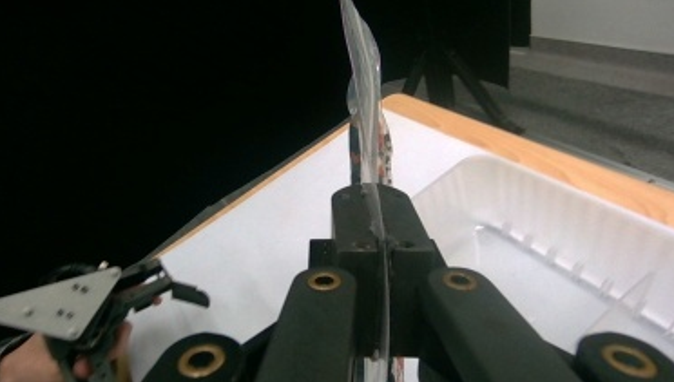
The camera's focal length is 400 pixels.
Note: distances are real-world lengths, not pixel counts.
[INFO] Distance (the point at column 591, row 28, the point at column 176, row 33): 157 cm
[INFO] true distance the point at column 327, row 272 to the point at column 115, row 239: 142 cm
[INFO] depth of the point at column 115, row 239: 128 cm
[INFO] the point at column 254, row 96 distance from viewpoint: 136 cm
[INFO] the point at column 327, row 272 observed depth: 7 cm
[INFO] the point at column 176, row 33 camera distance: 113 cm
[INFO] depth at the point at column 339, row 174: 57 cm
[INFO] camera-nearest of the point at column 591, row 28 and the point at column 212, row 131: The point at column 212, row 131
